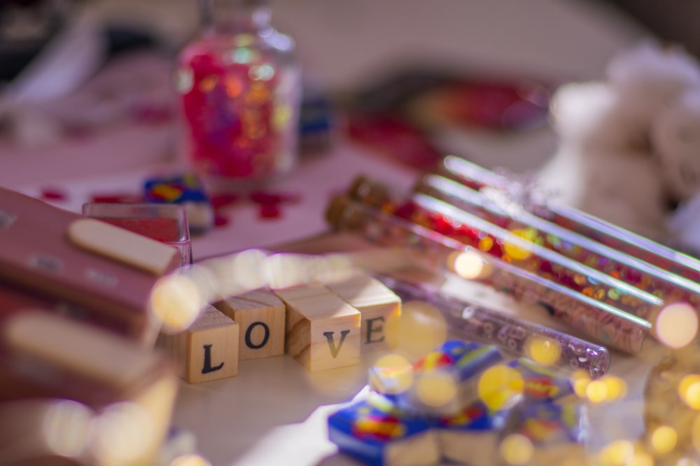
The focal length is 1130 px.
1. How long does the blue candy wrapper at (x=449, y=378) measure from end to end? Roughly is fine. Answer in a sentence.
It's 28 millimeters long.
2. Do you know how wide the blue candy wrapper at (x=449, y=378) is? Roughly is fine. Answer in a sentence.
I'd put it at 16 millimeters.
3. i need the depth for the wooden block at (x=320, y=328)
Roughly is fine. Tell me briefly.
Somewhere near 315 millimeters.
